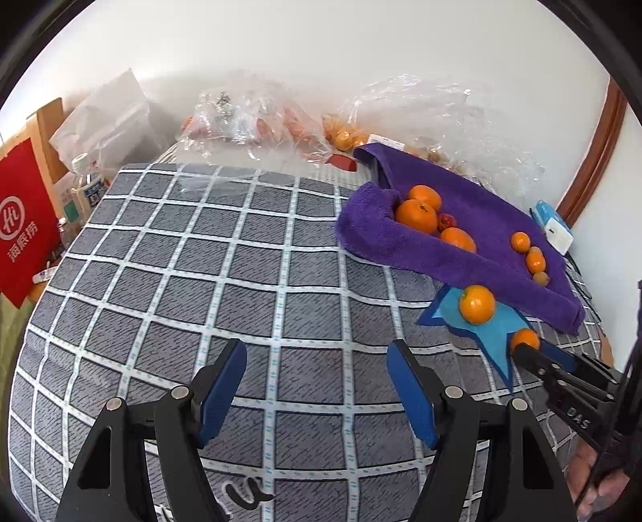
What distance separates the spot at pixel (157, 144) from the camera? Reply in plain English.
Relative to the camera, the spot at pixel (157, 144) sits at a depth of 344 millimetres.
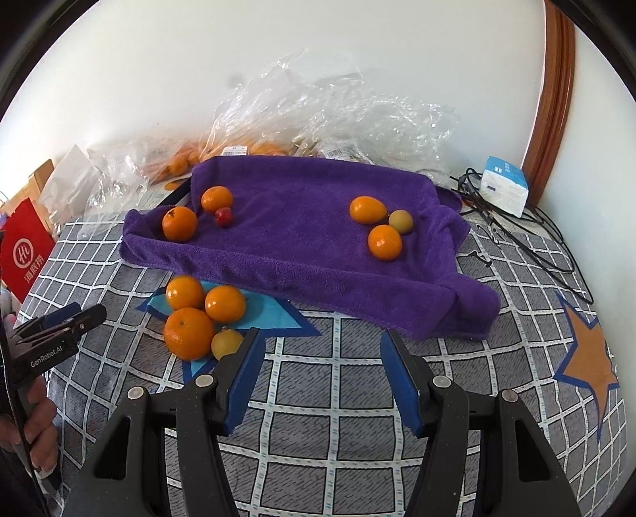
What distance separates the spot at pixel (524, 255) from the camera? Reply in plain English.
Relative to the camera, the spot at pixel (524, 255) sits at a depth of 256 millimetres.
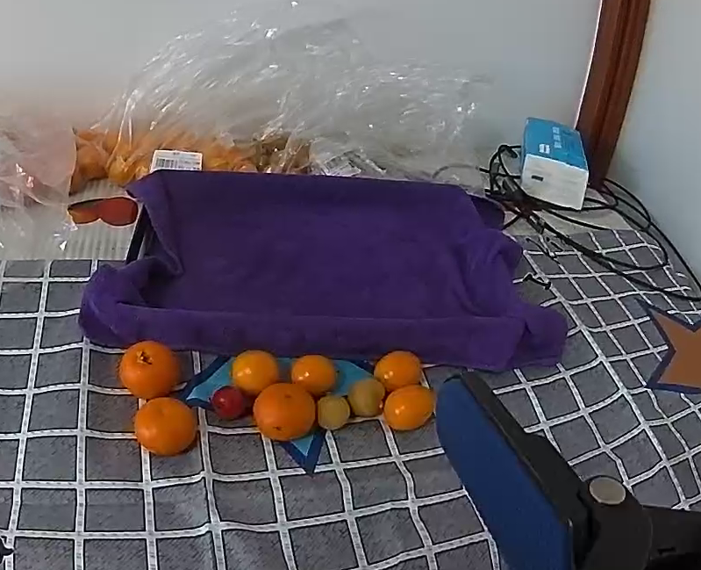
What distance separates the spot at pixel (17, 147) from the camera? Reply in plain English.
Relative to the camera, the spot at pixel (17, 147) sits at a depth of 457 millimetres.
